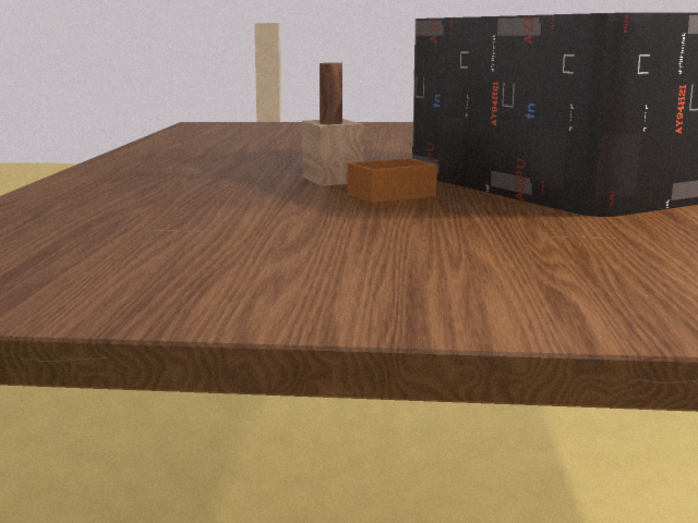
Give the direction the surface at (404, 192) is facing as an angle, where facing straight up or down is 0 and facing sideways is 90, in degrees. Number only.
90
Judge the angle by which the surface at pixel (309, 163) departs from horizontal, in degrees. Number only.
90
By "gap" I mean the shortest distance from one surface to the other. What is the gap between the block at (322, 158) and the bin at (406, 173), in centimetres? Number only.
5
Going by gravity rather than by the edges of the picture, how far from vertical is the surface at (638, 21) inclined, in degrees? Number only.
0
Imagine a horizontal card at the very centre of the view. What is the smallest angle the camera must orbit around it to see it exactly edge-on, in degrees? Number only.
15
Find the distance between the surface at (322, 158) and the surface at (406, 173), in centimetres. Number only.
12
